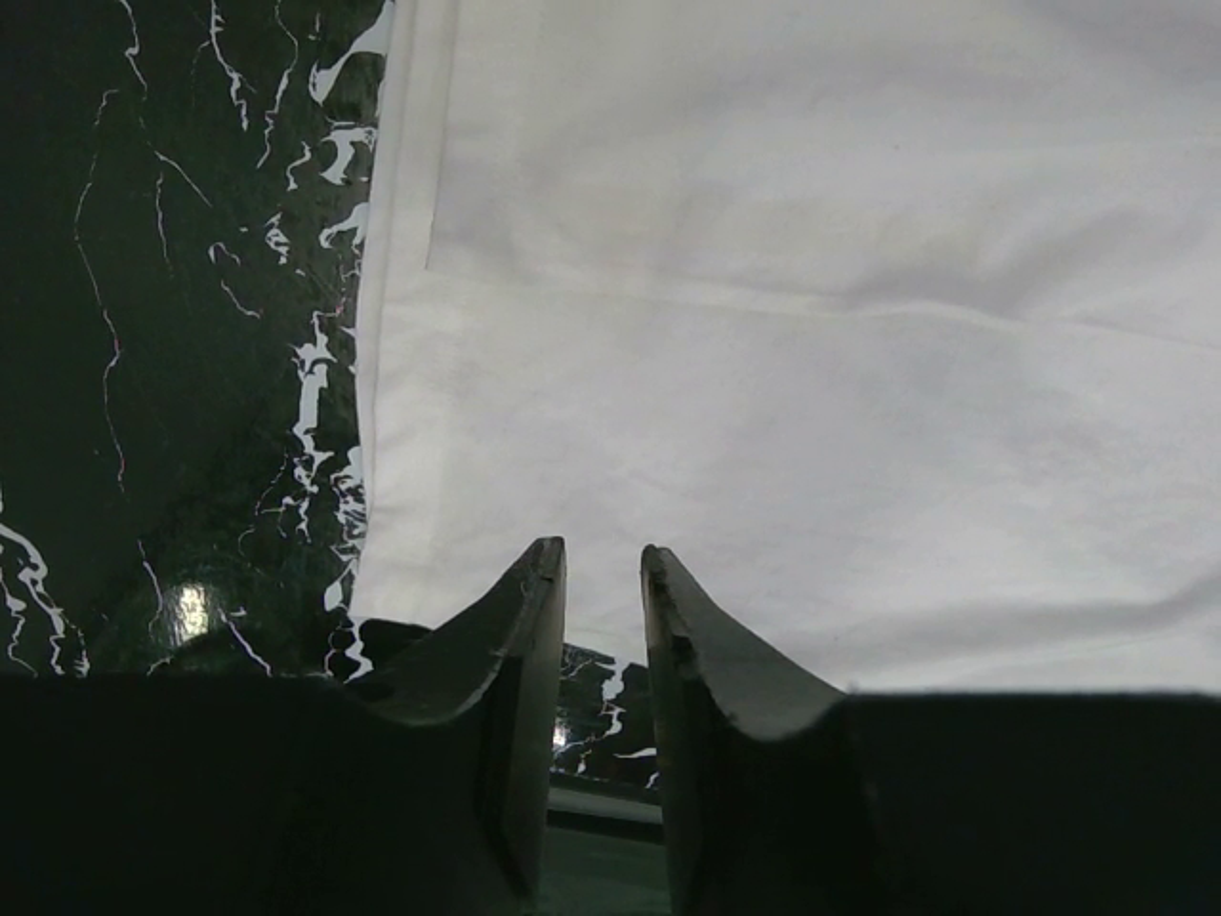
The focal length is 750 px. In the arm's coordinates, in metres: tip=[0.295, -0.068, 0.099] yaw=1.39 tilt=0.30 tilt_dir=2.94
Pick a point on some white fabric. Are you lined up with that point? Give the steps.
White fabric: at (821, 296)
Going straight down, the gripper lands at: (605, 374)
Offset right in the picture ≈ 0.059 m
Offset up in the picture ≈ 0.026 m
Picture right, in the arm's axes = (cos(yaw), sin(yaw)) = (cos(1.39), sin(1.39)) = (0.180, 0.984)
Picture up, in the arm's axes = (-sin(yaw), cos(yaw)) = (-0.984, 0.180)
Move = offset right × picture right + offset up × picture up = 0.059 × (0.180, 0.984) + 0.026 × (-0.984, 0.180) = (-0.015, 0.063) m
New position = tip + move = (0.295, -0.068) + (-0.015, 0.063) = (0.280, -0.005) m
Distance to move = √((-0.015)² + 0.063²) = 0.065 m
Lined up (within 0.02 m)? 0.065 ≥ 0.02, so no
